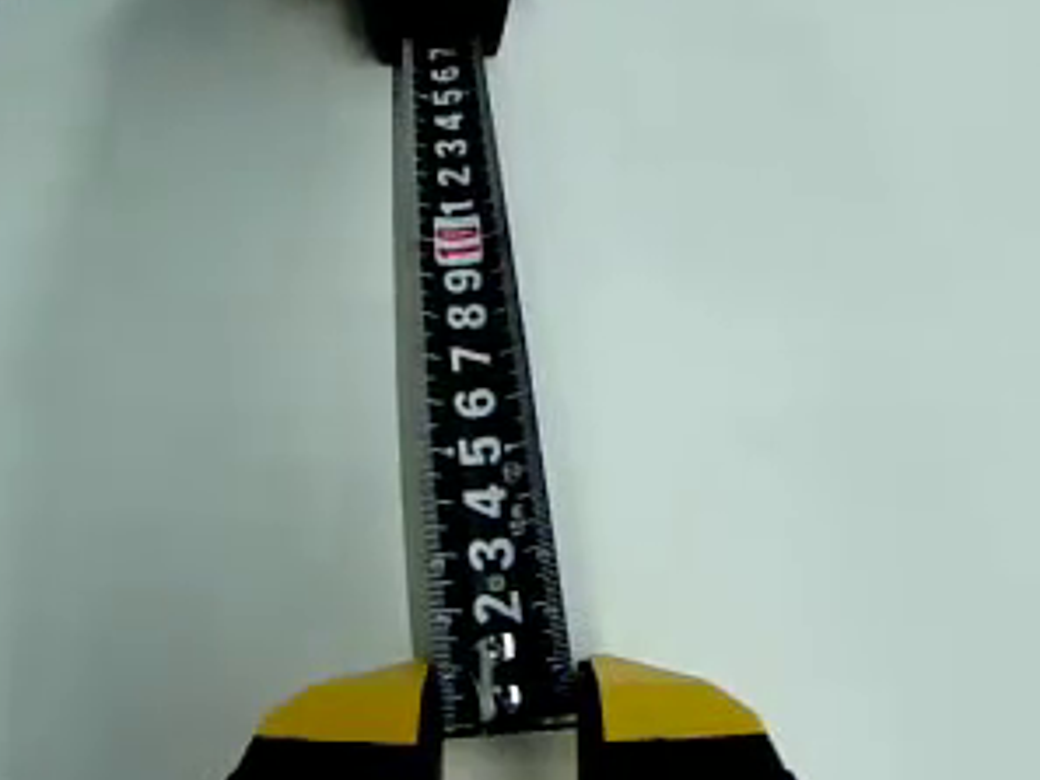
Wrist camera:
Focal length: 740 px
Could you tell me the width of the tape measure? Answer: 2.6 cm
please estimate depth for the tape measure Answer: 12.0 cm
